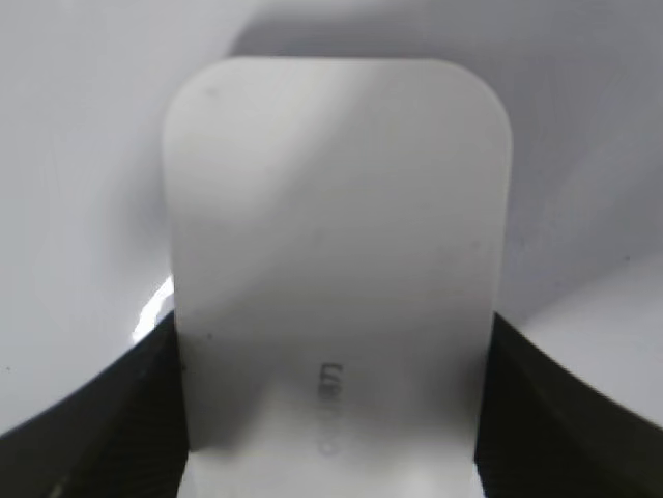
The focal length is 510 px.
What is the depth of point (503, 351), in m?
0.093
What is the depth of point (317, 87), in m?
0.086
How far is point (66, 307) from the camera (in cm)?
17.0
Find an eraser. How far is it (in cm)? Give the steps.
Pixel: (337, 260)
Edge pixels: (173, 277), (497, 277)
Size in the image = 497 - 173 = 324 px
Actual size ≈ 6.0 cm
Distance = focal length × actual size / size in the image = 510 × 6.0 / 324 = 9.4 cm
